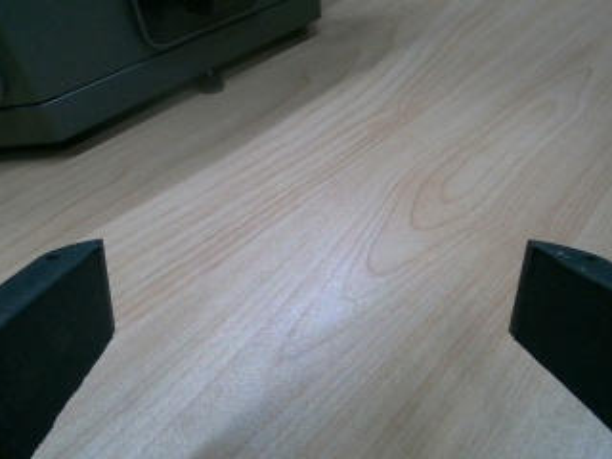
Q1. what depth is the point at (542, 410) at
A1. 8.8 cm

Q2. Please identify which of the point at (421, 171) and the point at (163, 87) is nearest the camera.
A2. the point at (421, 171)

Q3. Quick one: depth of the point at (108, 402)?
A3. 8.9 cm

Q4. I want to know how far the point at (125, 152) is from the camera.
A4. 15.6 cm

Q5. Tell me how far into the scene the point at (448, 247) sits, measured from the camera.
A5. 11.9 cm

